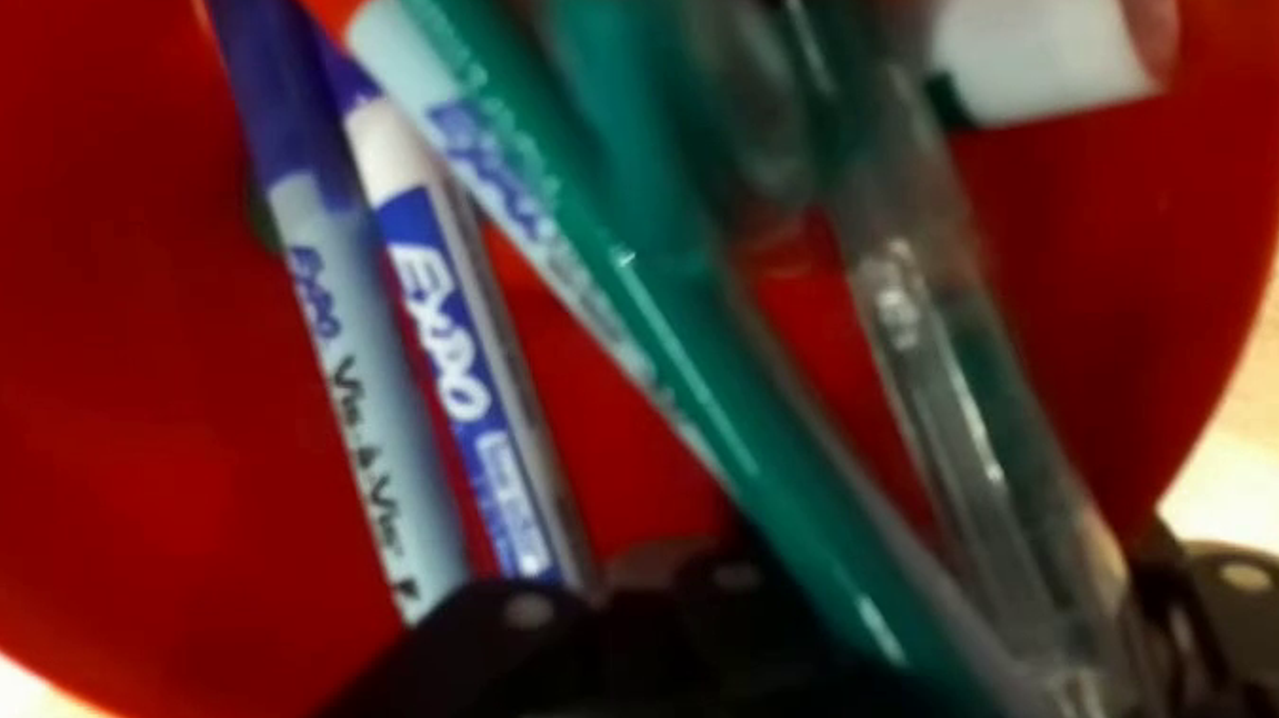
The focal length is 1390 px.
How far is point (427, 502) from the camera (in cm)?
14.6
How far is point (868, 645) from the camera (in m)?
0.116
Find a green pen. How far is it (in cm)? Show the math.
Location: (622, 194)
Edge pixels: (606, 296), (712, 225)
Size in pixels = √((712 − 606)² + (296 − 225)²) = 128 px
True size ≈ 1.0 cm
Distance = focal length × true size / size in pixels = 1390 × 1.0 / 128 = 10.9 cm
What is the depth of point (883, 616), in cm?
11.5
